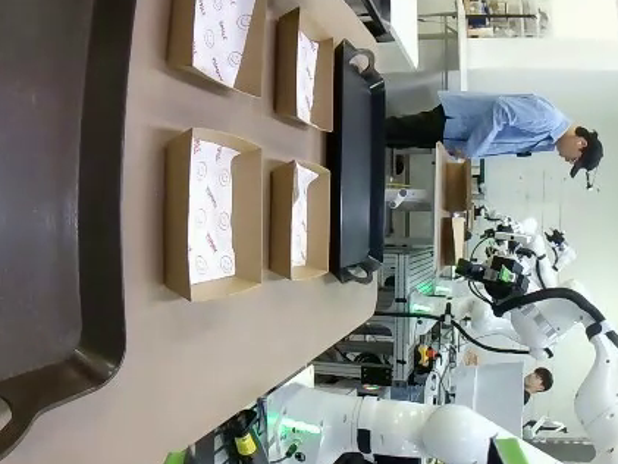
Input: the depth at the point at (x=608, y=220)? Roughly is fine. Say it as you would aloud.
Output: Four hundred thirty-five centimetres.
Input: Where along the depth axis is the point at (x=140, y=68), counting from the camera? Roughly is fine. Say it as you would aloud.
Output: Forty-one centimetres.
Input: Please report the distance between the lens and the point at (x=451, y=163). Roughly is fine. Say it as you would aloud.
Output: Two hundred fifty-five centimetres.
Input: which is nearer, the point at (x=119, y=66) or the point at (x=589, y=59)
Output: The point at (x=119, y=66).
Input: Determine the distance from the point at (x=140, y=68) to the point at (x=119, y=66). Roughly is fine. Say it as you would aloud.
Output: Seven centimetres.
